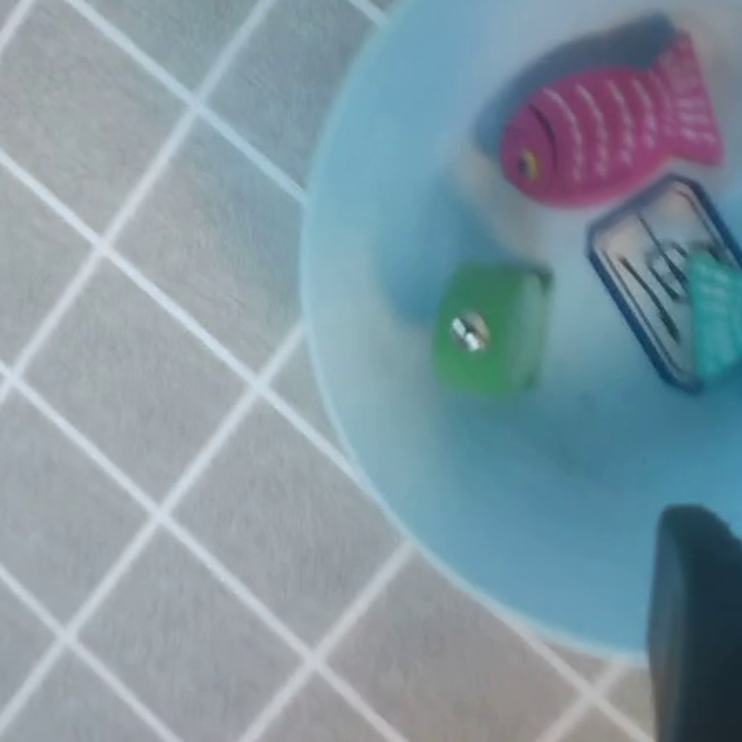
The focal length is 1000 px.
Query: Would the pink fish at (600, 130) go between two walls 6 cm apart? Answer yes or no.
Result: yes
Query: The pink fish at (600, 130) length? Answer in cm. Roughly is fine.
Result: 4 cm
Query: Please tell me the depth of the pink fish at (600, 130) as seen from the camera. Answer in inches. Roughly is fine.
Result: 8 in
